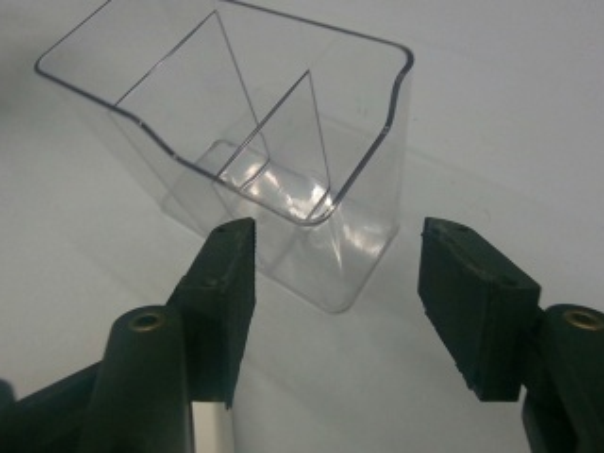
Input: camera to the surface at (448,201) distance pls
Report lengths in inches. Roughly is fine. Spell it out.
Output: eight inches
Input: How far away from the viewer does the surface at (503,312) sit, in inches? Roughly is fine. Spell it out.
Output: three inches
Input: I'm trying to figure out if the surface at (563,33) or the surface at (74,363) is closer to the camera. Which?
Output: the surface at (74,363)
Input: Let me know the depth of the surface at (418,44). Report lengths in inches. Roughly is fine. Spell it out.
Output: eleven inches
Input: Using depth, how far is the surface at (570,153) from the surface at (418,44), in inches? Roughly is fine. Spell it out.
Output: five inches
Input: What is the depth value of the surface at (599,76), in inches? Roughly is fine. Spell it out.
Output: nine inches
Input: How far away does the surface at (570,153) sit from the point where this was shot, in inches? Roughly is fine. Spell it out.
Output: eight inches
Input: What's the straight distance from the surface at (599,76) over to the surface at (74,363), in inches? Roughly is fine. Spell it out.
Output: thirteen inches
